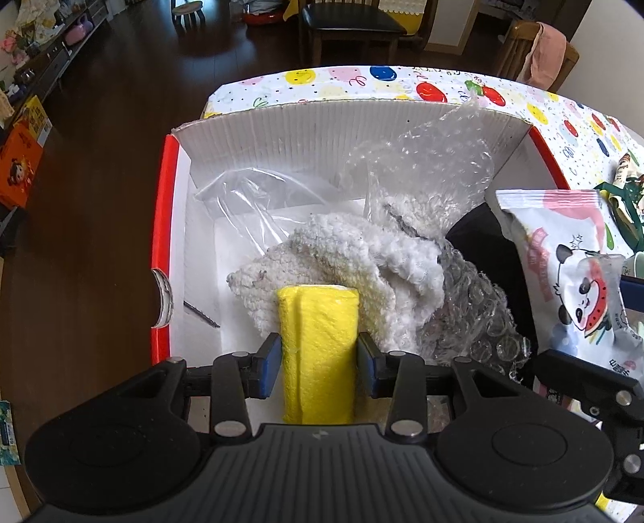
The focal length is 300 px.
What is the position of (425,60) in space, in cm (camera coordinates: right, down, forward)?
(69.3, -136.1, 152.5)

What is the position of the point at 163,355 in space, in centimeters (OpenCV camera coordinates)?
(-6.8, 3.7, 11.6)

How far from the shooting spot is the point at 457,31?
56.56 inches

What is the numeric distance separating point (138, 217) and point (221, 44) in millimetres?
1415

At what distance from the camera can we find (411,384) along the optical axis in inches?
3.11

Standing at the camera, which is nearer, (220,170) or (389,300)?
(389,300)

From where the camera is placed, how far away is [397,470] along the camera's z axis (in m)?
0.047

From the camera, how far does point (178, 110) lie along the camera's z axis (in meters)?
1.301

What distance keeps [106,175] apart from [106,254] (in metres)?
0.448

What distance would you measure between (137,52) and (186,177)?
8.411ft

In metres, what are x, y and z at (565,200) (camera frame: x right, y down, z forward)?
(0.136, -0.038, 0.122)

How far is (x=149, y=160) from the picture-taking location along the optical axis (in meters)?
1.176

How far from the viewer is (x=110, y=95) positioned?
1378 millimetres

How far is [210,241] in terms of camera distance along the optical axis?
22.9 centimetres

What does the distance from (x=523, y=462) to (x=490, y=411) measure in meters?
0.017

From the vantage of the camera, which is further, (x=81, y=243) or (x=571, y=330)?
(x=81, y=243)

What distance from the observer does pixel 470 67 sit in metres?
1.564

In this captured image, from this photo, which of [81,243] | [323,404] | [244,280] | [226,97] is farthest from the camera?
[81,243]

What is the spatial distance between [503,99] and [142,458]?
542 mm

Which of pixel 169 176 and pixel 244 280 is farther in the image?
pixel 244 280

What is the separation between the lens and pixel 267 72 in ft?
4.670

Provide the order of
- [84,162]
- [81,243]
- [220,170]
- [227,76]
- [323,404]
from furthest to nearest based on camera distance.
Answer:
[227,76] → [84,162] → [81,243] → [220,170] → [323,404]

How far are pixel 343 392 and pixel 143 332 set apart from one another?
1021 mm
